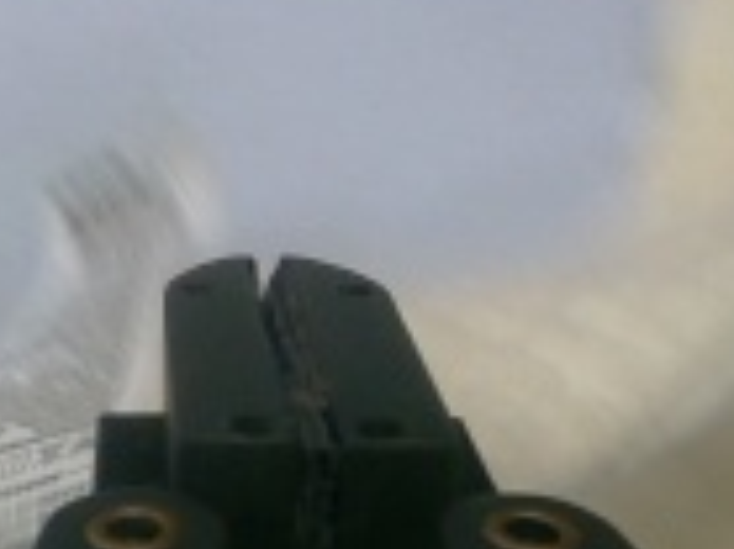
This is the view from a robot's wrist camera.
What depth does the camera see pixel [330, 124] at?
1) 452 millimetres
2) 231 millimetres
2) 231 millimetres
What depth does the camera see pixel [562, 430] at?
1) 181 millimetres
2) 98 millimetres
1) 181 millimetres
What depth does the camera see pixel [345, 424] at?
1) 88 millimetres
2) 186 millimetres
1) 88 millimetres
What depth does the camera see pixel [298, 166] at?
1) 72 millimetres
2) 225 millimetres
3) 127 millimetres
2) 225 millimetres
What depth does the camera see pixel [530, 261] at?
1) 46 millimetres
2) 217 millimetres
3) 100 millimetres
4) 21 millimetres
2) 217 millimetres
